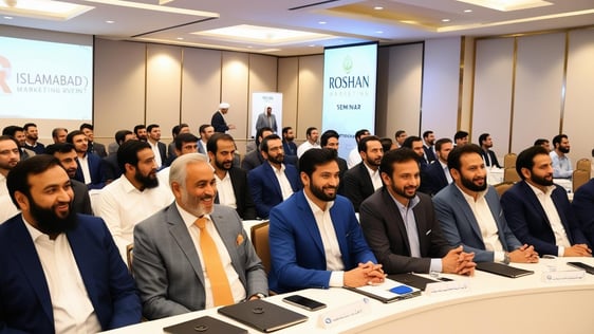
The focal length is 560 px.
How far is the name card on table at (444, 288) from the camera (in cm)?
254.7
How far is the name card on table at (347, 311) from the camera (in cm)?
213.3
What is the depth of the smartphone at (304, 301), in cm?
232.0
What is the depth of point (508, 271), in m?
2.989
